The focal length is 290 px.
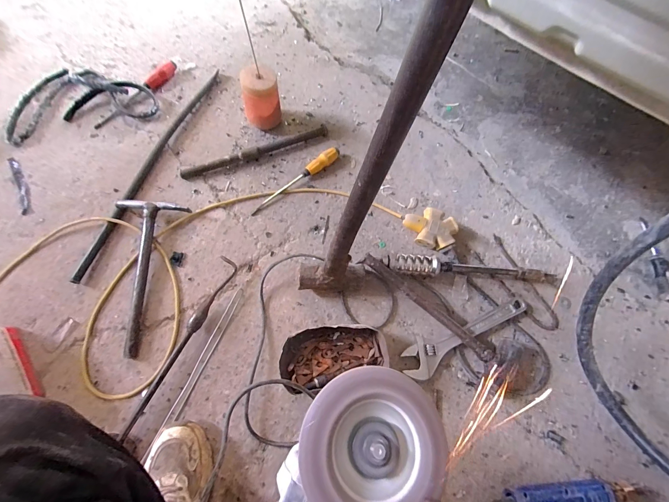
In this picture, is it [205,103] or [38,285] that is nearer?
[38,285]

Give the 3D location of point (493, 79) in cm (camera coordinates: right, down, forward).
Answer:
(45.8, -49.4, 84.3)

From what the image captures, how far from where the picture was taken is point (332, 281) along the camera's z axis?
55.9cm

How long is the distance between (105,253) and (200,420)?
0.399 meters

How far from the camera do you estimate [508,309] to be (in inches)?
23.97

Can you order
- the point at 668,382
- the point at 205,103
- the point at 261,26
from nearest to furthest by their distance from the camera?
the point at 668,382 → the point at 205,103 → the point at 261,26

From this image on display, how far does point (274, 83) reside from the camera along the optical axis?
65.9cm

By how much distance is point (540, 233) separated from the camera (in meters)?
0.690

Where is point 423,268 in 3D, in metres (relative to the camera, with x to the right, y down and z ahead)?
(0.182, 0.035, 0.601)

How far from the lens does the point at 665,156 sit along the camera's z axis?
752 mm

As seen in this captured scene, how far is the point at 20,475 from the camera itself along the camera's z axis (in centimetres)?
17.9

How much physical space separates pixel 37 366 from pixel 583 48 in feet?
3.131

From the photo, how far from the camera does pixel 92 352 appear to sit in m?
0.567

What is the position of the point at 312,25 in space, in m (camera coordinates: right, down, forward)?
(-0.070, -0.699, 0.909)

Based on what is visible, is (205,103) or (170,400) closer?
(170,400)

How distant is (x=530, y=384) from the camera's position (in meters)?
0.574

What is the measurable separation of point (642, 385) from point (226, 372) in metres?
0.823

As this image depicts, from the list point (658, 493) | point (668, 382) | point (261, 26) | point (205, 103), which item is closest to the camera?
point (658, 493)

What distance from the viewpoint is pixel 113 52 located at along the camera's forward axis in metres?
0.836

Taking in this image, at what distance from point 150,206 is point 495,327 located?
77.6 centimetres

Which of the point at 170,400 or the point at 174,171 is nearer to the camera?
the point at 170,400

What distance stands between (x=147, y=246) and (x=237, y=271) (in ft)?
0.642

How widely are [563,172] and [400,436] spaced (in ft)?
2.767
